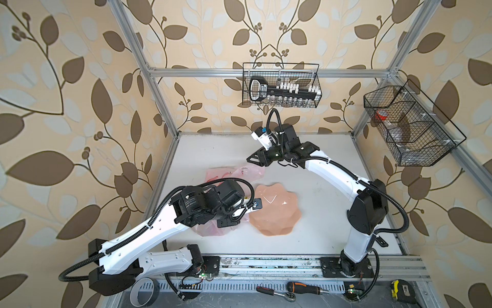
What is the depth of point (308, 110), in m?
1.134
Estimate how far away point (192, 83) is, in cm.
99.3
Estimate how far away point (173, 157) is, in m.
1.125
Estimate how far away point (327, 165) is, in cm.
55.5
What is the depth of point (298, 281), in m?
0.724
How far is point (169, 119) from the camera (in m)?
1.163
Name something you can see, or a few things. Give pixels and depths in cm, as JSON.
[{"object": "orange black screwdriver", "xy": [292, 286], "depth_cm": 68.6}, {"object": "aluminium frame post", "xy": [157, 88], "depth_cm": 100.6}, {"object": "black socket set holder", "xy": [259, 90], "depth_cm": 85.7}, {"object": "yellow black tape measure", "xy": [401, 290], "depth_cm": 68.2}]
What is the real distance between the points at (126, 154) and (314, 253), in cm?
90.2
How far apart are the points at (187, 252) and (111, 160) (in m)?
0.460
